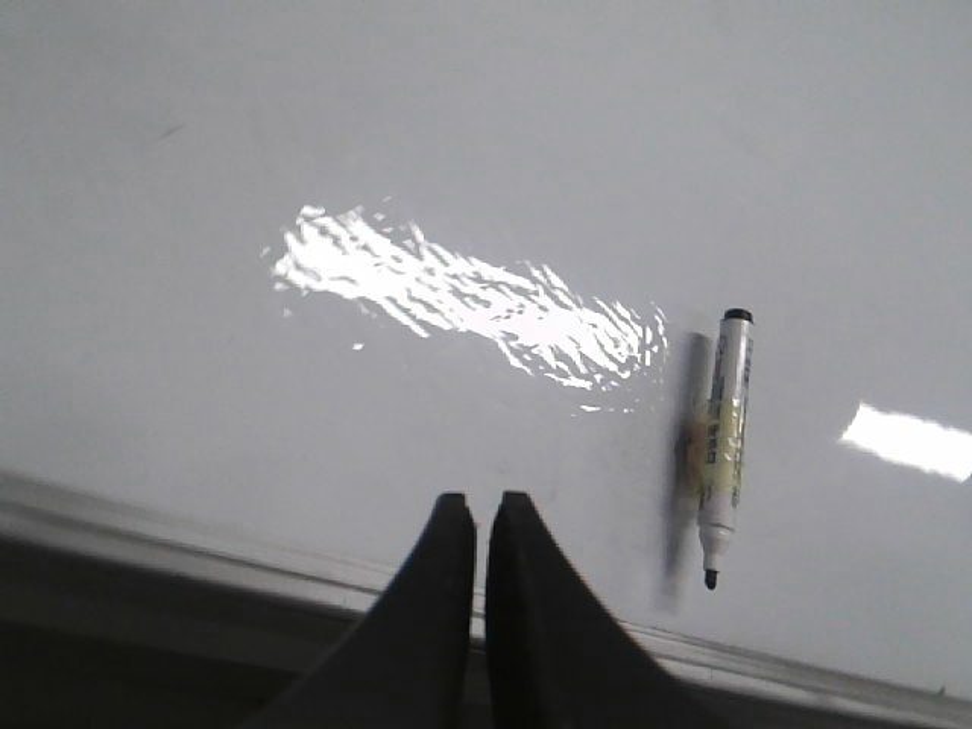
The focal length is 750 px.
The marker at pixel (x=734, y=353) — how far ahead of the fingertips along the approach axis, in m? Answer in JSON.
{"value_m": 0.23}
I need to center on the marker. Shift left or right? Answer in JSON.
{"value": "right"}
